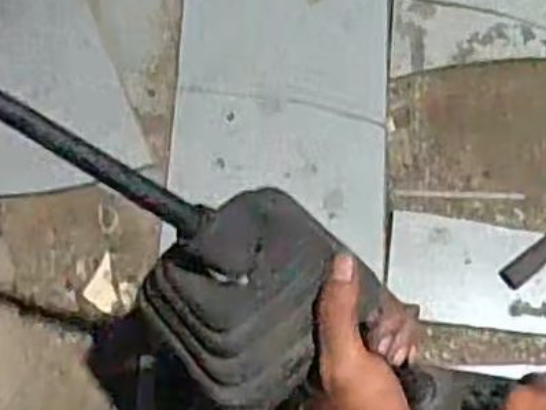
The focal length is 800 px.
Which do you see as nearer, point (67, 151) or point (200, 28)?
point (67, 151)

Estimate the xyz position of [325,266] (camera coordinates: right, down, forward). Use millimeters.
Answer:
(27, 31, 406)

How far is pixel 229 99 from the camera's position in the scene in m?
0.711

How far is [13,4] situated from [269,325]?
18.86 inches

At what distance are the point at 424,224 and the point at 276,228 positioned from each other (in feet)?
0.960

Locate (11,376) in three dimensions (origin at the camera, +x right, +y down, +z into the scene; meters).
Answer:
(-0.208, 0.137, 0.673)

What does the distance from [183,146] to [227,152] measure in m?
0.038

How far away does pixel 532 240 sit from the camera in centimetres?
65.2

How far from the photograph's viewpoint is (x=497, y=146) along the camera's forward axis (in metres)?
0.686

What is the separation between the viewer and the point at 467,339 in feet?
2.105

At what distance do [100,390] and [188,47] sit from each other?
30.3cm

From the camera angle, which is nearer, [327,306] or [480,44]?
[327,306]

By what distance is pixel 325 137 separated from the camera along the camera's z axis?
2.283 ft

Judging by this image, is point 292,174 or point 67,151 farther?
point 292,174

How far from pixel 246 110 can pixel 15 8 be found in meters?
0.230

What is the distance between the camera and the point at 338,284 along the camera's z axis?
405 millimetres

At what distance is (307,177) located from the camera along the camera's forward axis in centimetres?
68.9

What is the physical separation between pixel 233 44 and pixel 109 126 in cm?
13.1

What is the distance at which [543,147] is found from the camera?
2.234 feet

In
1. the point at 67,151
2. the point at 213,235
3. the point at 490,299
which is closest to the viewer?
the point at 67,151

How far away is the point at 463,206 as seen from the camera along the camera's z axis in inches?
26.76

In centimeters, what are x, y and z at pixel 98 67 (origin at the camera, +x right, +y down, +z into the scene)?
(-15.4, -12.2, 72.6)

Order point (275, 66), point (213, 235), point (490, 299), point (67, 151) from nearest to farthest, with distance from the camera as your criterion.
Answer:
point (67, 151) → point (213, 235) → point (490, 299) → point (275, 66)
